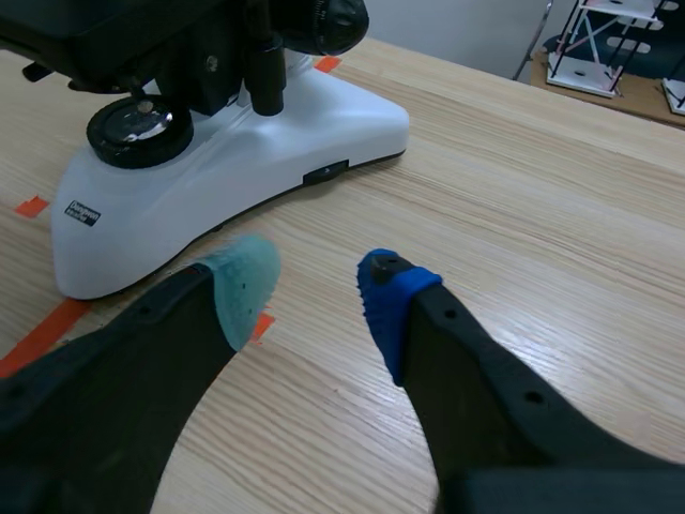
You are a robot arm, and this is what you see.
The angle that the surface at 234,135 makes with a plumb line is 58 deg.
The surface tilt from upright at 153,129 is 88 deg.
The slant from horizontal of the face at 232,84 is 88 deg.
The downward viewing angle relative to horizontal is 54 deg.
